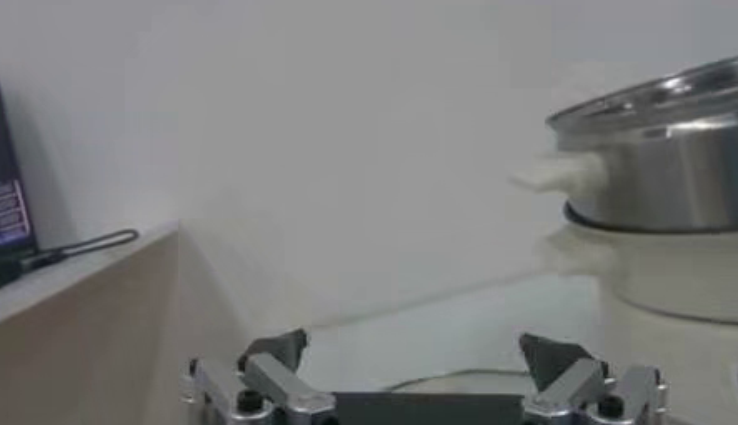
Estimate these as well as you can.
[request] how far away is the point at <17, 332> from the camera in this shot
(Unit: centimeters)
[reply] around 84.9 cm
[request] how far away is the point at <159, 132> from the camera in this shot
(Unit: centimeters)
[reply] around 76.9 cm
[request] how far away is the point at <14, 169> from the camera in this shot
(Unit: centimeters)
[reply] around 77.4 cm
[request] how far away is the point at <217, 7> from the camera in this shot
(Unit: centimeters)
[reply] around 73.0 cm
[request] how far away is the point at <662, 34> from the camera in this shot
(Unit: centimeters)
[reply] around 65.5 cm
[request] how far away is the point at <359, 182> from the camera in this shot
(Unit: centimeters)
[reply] around 74.0 cm
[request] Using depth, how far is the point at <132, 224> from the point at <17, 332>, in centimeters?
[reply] around 26.1 cm
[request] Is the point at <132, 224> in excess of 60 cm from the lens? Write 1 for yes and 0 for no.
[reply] 1
